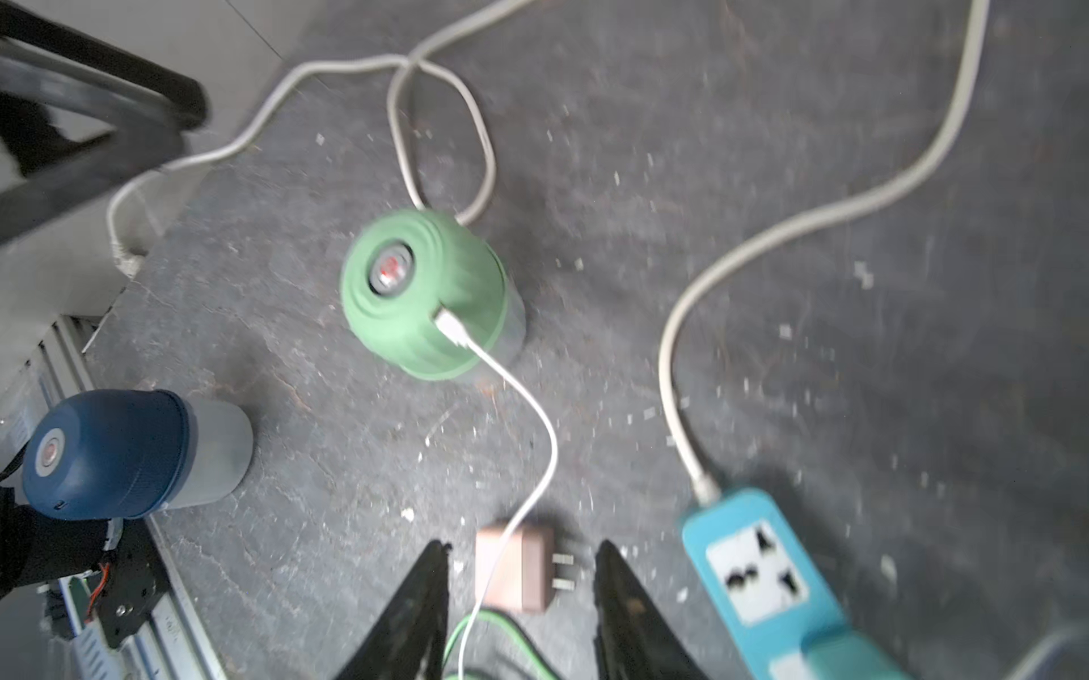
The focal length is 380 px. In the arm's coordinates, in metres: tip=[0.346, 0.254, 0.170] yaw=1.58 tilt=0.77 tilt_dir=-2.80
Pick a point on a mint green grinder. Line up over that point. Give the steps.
Mint green grinder: at (417, 265)
Spot straight below the gripper: (604, 491)
Offset right in the image: about -0.076 m
Offset up in the image: about 0.108 m
Image right, in the arm's axes = (cos(yaw), sin(yaw)) = (cos(1.58), sin(1.58)) = (-0.009, 1.000)
Image up, in the arm's axes = (-sin(yaw), cos(yaw)) = (-1.000, -0.009)
Move = offset right * image right + offset up * image up = -0.076 * (-0.009, 1.000) + 0.108 * (-1.000, -0.009) = (-0.107, -0.077) m
New position = tip + move = (0.346, 0.254) + (-0.107, -0.077) = (0.239, 0.177) m
Distance to move = sqrt((-0.107)^2 + (-0.077)^2) = 0.132 m
Lined up already (within 0.02 m)? 0.132 >= 0.02, so no
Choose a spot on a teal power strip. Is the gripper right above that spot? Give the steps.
Teal power strip: at (773, 598)
Spot straight below the gripper: (604, 491)
Offset right in the image: about 0.082 m
Offset up in the image: about -0.040 m
Image right, in the arm's axes = (cos(yaw), sin(yaw)) = (cos(1.58), sin(1.58)) = (-0.009, 1.000)
Image up, in the arm's axes = (-sin(yaw), cos(yaw)) = (-1.000, -0.009)
Move = offset right * image right + offset up * image up = 0.082 * (-0.009, 1.000) + (-0.040) * (-1.000, -0.009) = (0.039, 0.082) m
New position = tip + move = (0.346, 0.254) + (0.039, 0.082) = (0.385, 0.336) m
Distance to move = sqrt(0.039^2 + 0.082^2) = 0.091 m
Lined up (within 0.02 m)? 0.091 >= 0.02, so no
